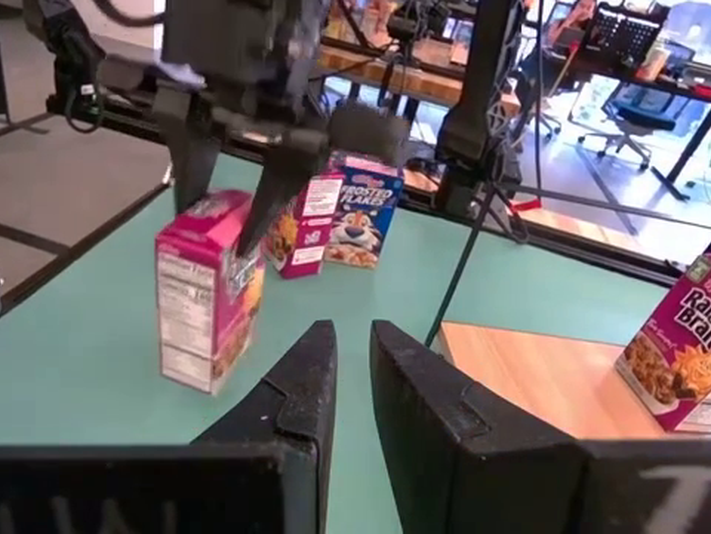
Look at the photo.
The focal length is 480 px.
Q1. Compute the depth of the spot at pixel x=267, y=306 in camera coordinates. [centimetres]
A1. About 45.5 centimetres

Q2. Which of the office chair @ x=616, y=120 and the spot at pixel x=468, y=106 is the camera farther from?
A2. The office chair @ x=616, y=120

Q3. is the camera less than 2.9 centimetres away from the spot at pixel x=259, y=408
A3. No

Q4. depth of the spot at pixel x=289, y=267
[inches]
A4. About 19.3 inches

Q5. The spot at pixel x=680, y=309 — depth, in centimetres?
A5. About 38.8 centimetres

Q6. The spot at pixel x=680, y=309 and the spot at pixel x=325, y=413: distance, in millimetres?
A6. About 403 millimetres

